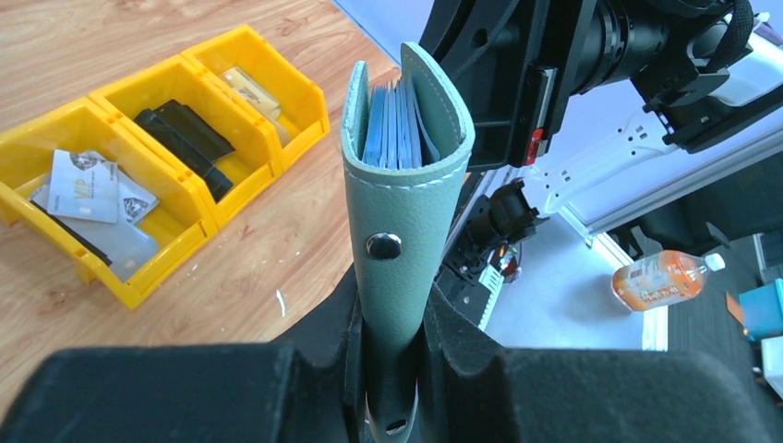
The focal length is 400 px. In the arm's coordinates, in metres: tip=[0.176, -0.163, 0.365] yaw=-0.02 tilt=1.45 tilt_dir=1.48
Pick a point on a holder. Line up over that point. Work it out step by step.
Holder: at (401, 211)
Where the gripper would land: (232, 396)
Error right in the picture ≈ -0.037 m (measured parallel to the ground, though from here the point appears right of the landing spot)
Error up in the picture ≈ -0.025 m (measured parallel to the ground, though from here the point appears above the landing spot)
Picture right, in the arm's axes = (cos(yaw), sin(yaw)) = (cos(-0.02), sin(-0.02)) = (1.000, -0.020)
Picture up, in the arm's axes = (-sin(yaw), cos(yaw)) = (0.020, 1.000)
Move = error right × picture right + error up × picture up = -0.037 × (1.000, -0.020) + (-0.025) × (0.020, 1.000) = (-0.037, -0.024) m
Goal = tip + move = (0.176, -0.163) + (-0.037, -0.024) = (0.139, -0.187) m
Distance to move = √((-0.037)² + (-0.024)²) = 0.044 m
Lined up already (within 0.02 m)? 0.044 ≥ 0.02, so no
